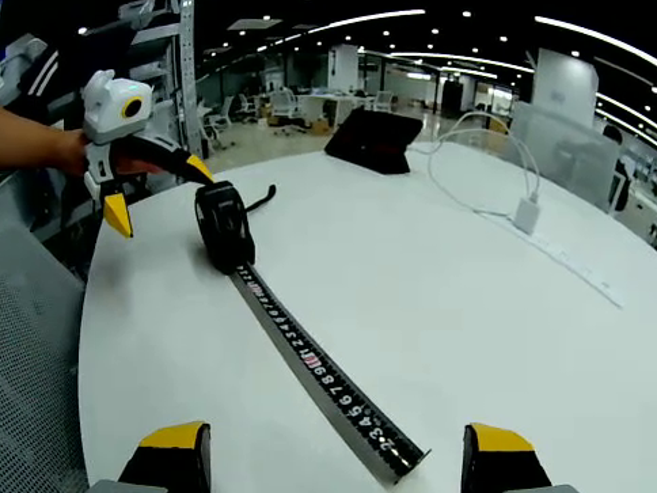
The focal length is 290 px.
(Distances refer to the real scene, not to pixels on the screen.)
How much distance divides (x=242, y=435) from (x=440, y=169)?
631 mm

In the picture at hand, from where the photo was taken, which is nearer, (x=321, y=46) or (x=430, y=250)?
(x=430, y=250)

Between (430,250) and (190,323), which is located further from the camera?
(430,250)

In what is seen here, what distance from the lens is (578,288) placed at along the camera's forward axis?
26.6 cm

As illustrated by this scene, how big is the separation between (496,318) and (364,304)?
0.420 ft

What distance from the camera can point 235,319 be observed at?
233 mm

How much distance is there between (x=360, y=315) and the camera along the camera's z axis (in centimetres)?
23.8

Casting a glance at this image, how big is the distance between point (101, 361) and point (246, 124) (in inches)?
219.00

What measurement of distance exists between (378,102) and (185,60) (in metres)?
4.649

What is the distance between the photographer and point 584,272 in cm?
29.6

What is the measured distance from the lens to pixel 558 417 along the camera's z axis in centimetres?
13.8

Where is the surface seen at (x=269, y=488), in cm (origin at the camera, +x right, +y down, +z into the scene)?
(-3.6, 13.5, 11.8)

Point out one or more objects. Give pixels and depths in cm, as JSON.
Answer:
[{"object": "case", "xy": [223, 223], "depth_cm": 27.4}, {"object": "blade", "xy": [322, 374], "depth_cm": 18.1}]

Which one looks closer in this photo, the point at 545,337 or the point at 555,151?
the point at 545,337

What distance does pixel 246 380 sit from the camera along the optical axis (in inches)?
7.21

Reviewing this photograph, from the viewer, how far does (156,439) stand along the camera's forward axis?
0.067 meters

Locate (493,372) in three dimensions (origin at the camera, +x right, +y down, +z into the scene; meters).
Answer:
(0.130, 0.095, 0.182)

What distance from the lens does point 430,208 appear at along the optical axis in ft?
1.382
